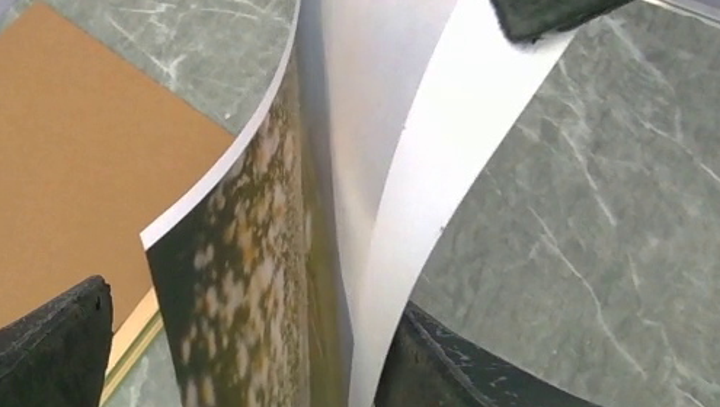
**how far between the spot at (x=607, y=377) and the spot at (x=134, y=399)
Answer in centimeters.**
31.6 cm

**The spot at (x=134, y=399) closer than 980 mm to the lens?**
yes

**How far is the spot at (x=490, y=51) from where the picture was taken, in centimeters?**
8.9 cm

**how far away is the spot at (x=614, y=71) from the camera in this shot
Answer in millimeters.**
520 mm

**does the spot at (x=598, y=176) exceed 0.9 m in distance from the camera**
no

